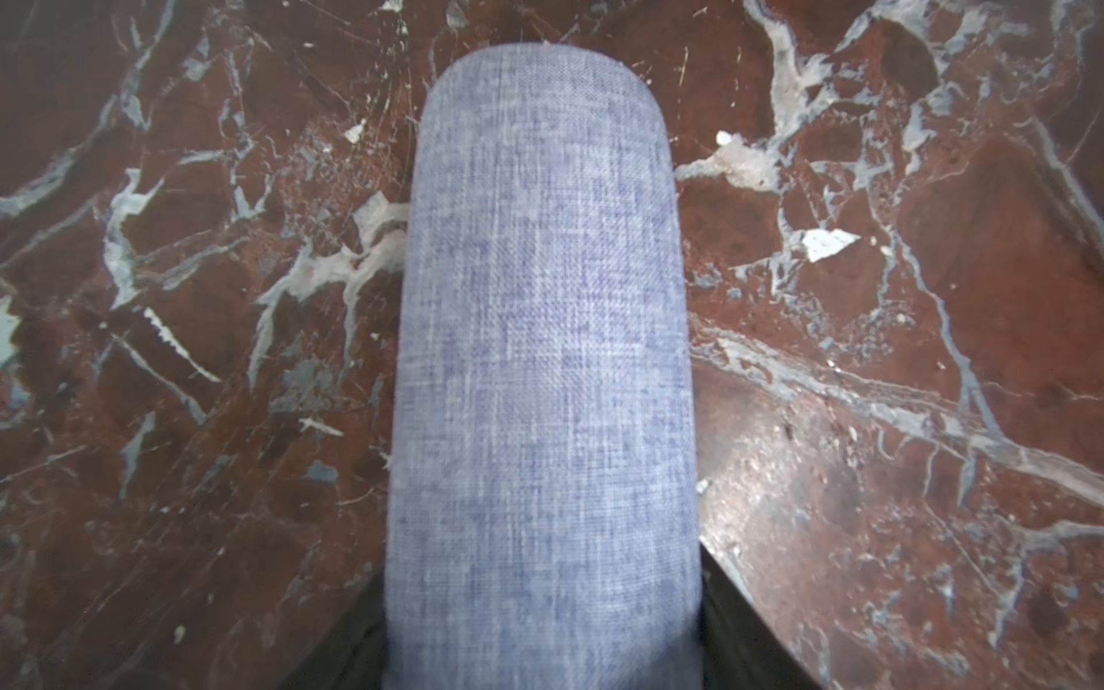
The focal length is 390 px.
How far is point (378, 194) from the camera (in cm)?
12.1
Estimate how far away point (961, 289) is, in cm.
11.4
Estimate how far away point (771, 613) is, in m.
0.099
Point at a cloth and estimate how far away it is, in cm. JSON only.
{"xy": [542, 587], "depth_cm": 6.5}
